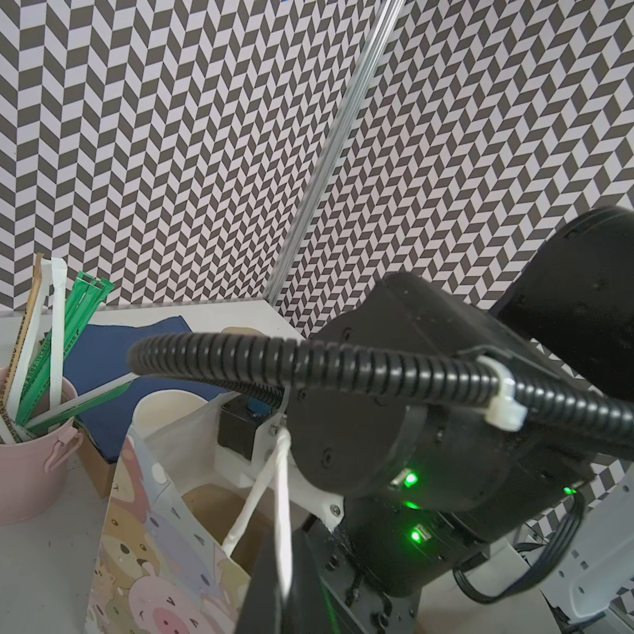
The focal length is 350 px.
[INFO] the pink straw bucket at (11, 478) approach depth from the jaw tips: 17.5 cm
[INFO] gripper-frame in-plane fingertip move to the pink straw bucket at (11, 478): Left 23.5 cm; down 16.5 cm
